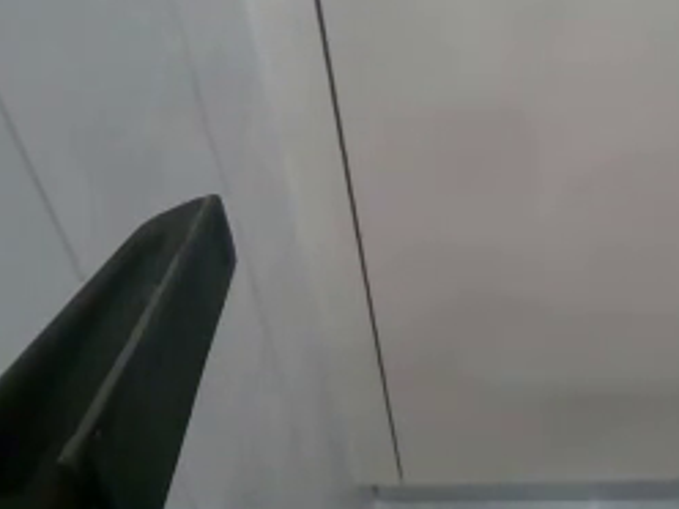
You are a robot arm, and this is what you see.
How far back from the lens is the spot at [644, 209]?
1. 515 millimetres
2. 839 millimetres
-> 1.
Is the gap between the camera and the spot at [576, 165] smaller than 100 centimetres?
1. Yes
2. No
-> 1.
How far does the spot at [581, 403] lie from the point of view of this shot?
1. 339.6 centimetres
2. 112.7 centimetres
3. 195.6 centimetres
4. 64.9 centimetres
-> 4.
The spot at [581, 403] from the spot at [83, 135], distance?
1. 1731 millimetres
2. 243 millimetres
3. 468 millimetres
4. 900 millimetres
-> 3.
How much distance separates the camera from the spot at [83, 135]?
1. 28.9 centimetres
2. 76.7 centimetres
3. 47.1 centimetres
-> 1.
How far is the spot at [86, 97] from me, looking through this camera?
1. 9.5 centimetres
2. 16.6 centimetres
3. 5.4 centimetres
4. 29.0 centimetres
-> 4.
